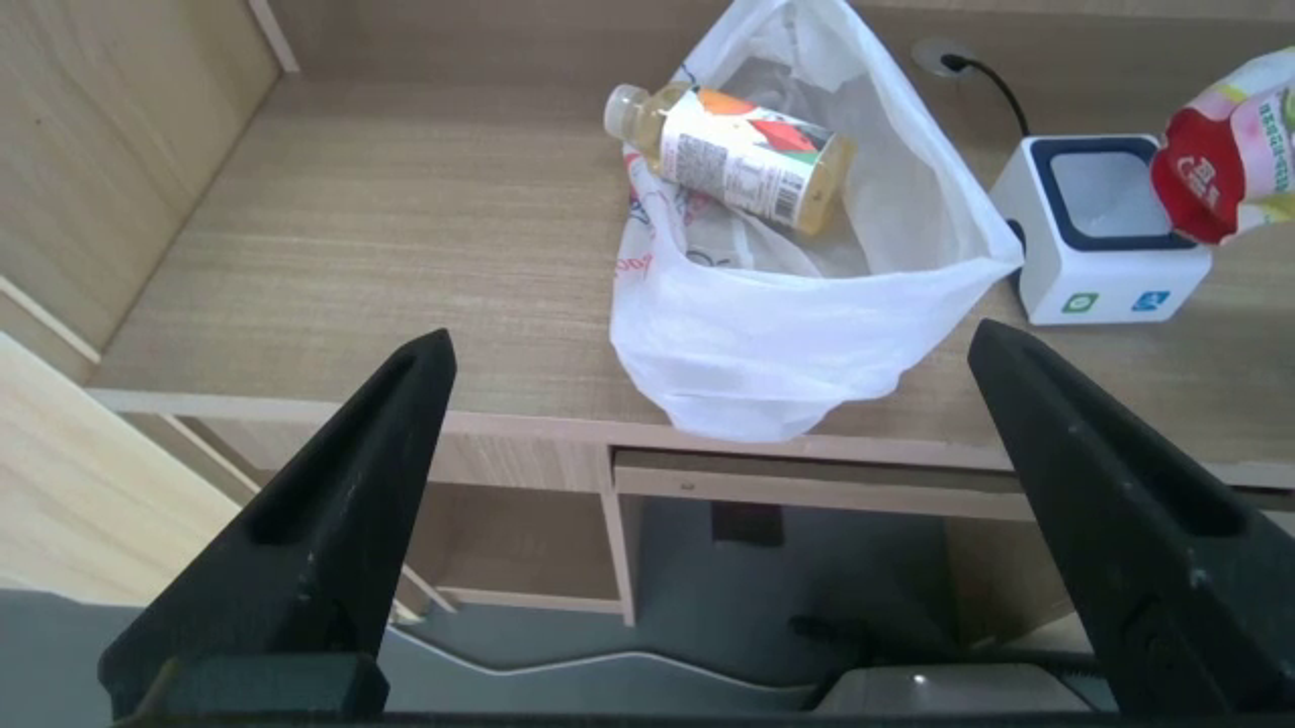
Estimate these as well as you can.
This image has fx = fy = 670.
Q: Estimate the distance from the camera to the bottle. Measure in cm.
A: The depth is 42.4 cm.
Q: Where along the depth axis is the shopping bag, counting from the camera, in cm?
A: Close to 28.9 cm.
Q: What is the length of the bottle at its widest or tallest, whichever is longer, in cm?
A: Somewhere around 17.0 cm.
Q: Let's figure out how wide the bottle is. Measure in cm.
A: That'd be about 6.6 cm.
